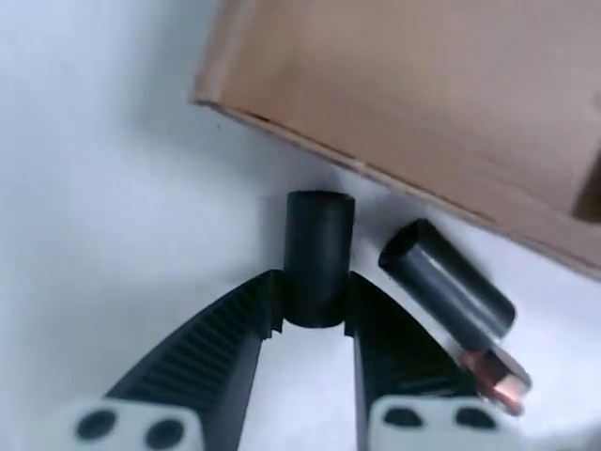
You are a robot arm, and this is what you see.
> The black sleeve length? [inches]
~1.4 inches
> Between the black sleeve at pixel (318,240) and the cardboard box at pixel (423,94), what's the distance? [inches]
~1.8 inches
> Teleop here, how wide is the black sleeve so I can set the jaws? [inches]
~0.7 inches
